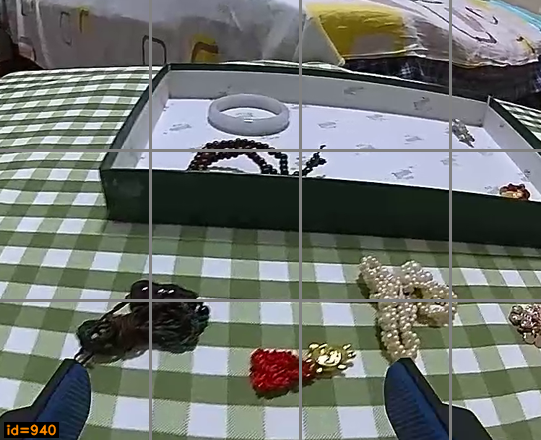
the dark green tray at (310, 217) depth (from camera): 0.247 meters
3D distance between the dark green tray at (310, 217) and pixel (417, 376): 0.152 meters
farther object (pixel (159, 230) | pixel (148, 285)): pixel (159, 230)
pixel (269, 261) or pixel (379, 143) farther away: pixel (379, 143)
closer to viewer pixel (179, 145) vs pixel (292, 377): pixel (292, 377)
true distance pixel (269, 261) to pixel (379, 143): 0.180 meters
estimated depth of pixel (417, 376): 0.101 meters
